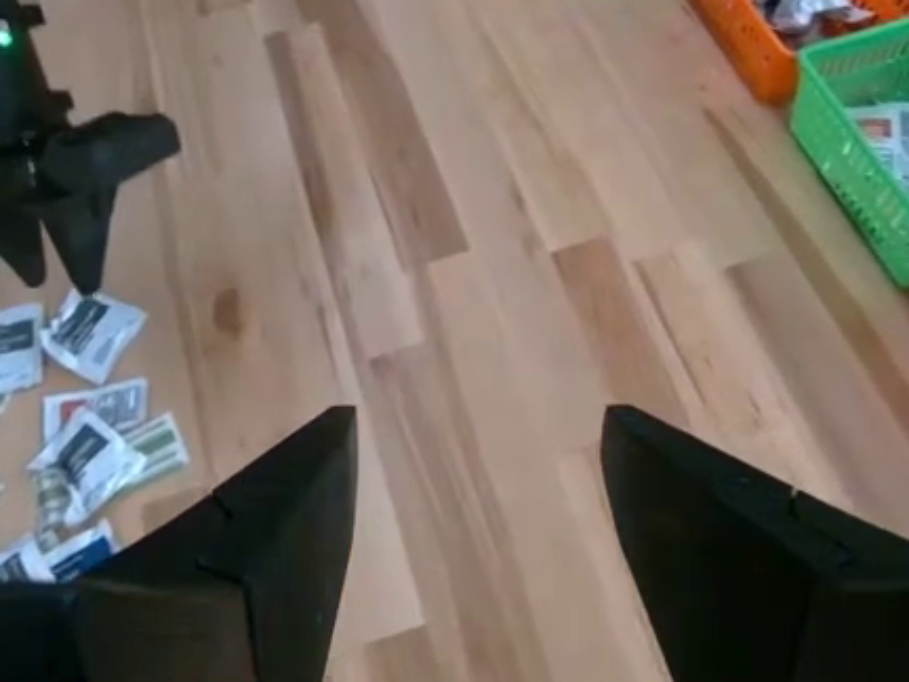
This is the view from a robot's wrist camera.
**Question:** Tell me how far into the scene the white packet near column 87, row 335 sits, measured from the camera.
**Answer:** The white packet near column 87, row 335 sits 41.3 centimeters from the camera.

**Question:** The white packet near column 87, row 335, left of the hand or right of it?
**Answer:** To bring the tool in line with the white packet near column 87, row 335, nudge it left.

